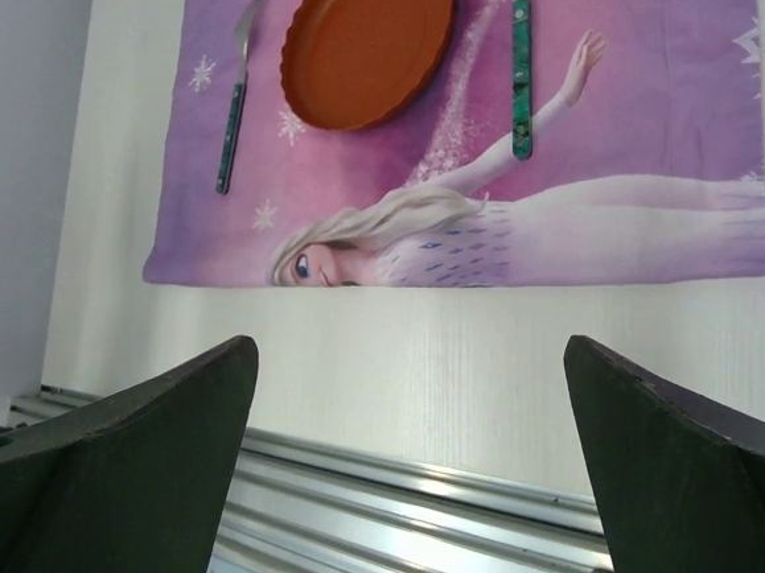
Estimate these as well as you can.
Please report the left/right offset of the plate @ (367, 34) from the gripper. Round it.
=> left 0.04 m
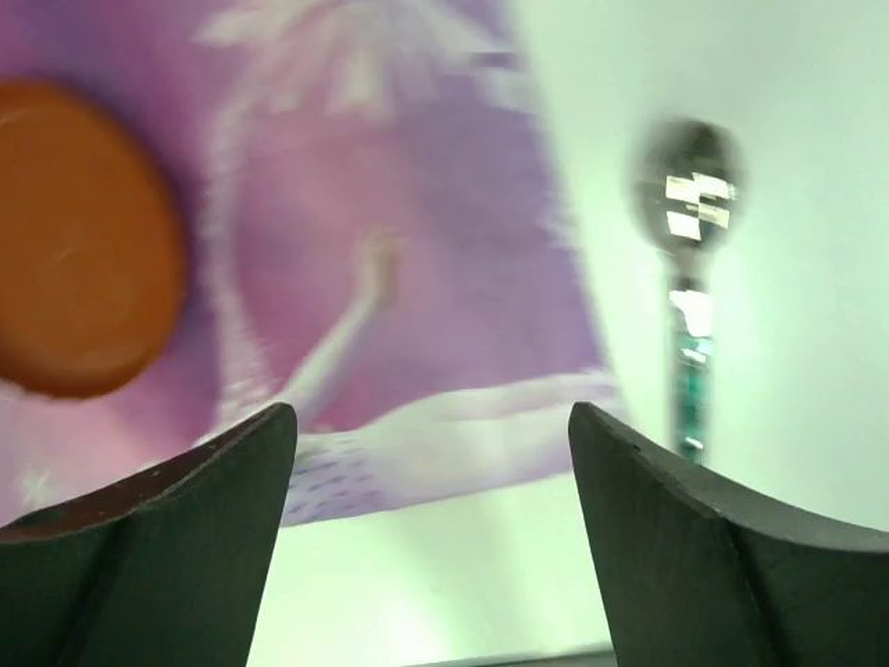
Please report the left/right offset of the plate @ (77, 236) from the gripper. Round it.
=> left 0.21 m
